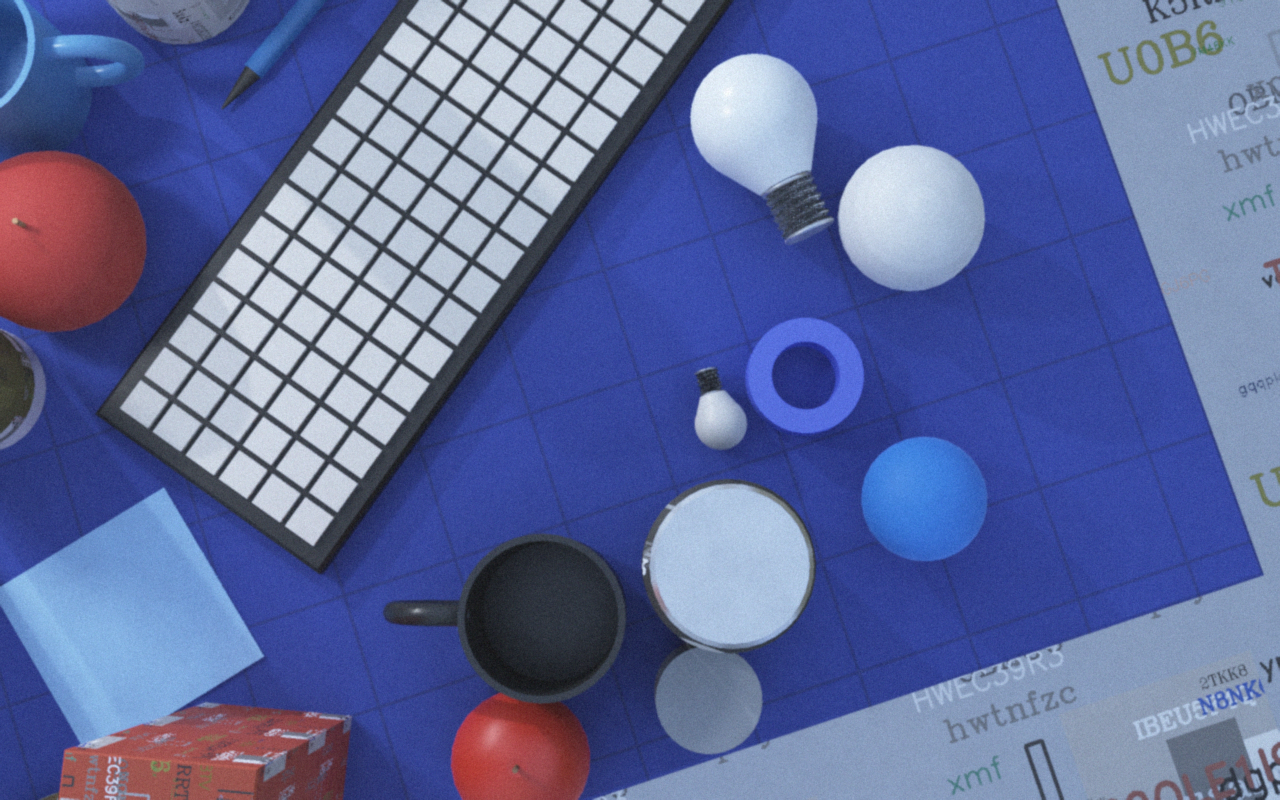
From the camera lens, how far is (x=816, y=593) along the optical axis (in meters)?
0.80

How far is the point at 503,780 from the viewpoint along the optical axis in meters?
0.73

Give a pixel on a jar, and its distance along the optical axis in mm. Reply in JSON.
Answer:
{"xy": [729, 566], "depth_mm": 667}

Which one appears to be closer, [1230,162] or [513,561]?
[513,561]

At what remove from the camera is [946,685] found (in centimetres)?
143.2

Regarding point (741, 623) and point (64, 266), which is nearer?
point (741, 623)

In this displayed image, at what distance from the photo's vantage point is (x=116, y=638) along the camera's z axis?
0.79m

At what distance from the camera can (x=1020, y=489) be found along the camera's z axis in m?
0.80

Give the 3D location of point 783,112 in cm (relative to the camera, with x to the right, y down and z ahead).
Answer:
(6.5, -12.9, 76.4)

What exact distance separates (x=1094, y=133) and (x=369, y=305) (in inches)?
14.08

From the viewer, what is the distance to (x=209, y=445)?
78.8cm

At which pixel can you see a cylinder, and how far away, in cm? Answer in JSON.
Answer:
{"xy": [707, 699], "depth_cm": 74.0}

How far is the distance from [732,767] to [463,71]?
789mm

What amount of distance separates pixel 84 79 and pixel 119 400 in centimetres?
15.2

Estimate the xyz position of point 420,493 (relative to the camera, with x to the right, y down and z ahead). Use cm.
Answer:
(-10.4, 4.4, 80.3)

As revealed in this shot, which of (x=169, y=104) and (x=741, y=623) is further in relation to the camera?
(x=169, y=104)

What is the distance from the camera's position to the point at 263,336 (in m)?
0.79

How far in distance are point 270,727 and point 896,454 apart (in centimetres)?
29.8

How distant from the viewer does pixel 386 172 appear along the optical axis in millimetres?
803
